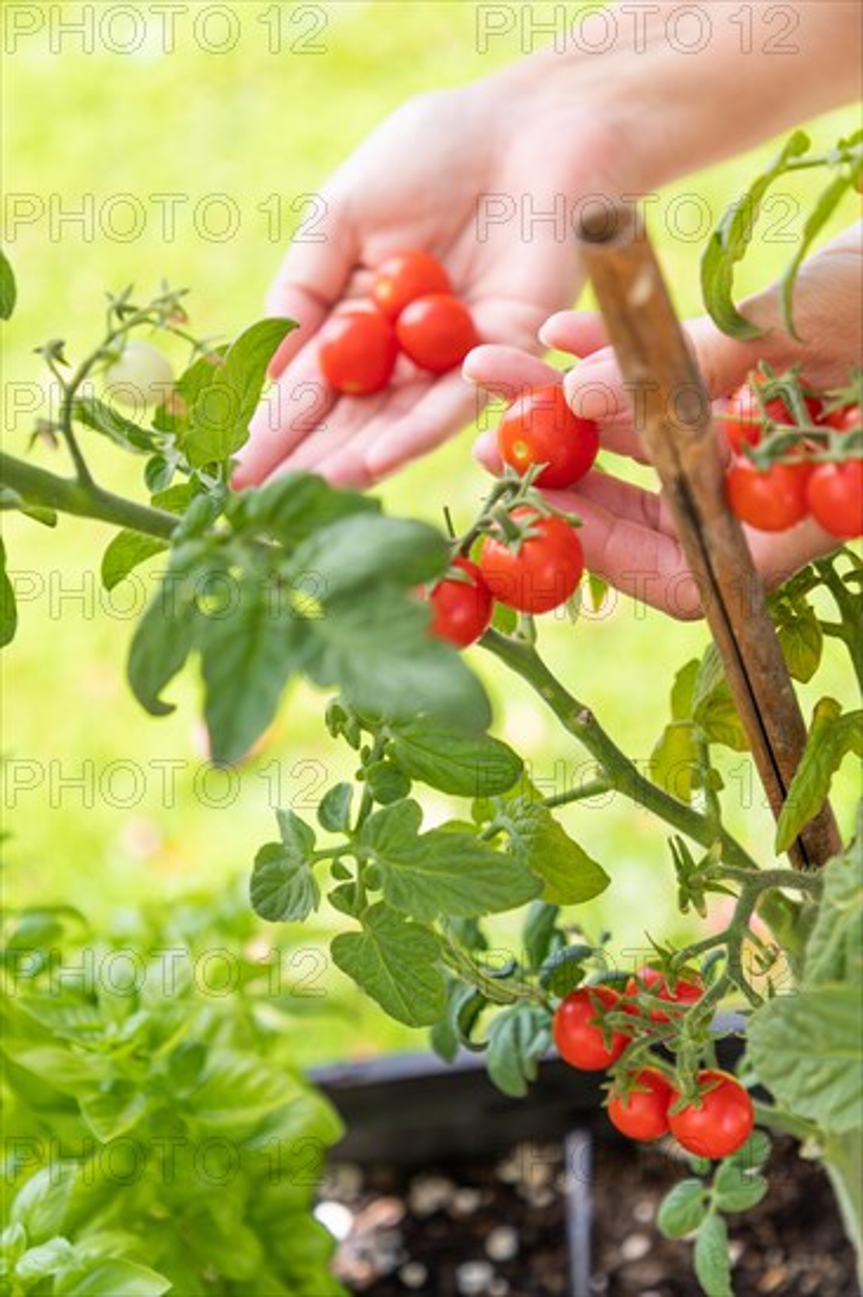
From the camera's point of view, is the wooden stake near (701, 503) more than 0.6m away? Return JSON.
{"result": true}

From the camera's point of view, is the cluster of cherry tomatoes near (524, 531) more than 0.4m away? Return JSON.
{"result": true}

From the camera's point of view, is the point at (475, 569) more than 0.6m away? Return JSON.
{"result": true}

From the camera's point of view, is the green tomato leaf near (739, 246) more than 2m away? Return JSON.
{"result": false}

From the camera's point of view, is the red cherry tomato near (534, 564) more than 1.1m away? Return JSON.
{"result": false}

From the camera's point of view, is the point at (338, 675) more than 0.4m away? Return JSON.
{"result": true}

